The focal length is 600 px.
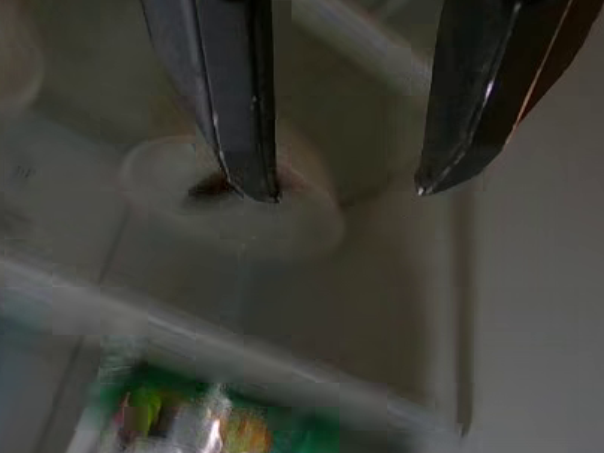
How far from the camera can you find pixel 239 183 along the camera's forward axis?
95mm

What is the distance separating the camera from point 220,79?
0.074 metres

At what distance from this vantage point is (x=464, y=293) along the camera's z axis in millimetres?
346

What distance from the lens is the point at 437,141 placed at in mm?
98

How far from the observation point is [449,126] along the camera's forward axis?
9.1 cm

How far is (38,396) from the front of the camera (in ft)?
1.438

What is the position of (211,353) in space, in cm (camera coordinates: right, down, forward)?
(-3.7, 5.2, 24.0)

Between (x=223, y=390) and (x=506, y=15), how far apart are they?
0.748 feet

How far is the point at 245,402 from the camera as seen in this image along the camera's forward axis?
26.4 cm

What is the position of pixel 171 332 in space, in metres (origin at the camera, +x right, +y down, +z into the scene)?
(-0.049, 0.040, 0.220)

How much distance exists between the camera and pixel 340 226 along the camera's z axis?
0.428m

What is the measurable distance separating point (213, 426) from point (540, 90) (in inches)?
8.87

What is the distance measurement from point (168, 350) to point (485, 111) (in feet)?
0.761

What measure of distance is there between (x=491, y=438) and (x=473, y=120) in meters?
0.248

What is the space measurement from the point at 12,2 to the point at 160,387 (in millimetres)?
197

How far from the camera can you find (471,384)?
12.30 inches

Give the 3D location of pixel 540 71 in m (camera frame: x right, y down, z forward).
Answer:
(0.029, -0.019, 0.075)
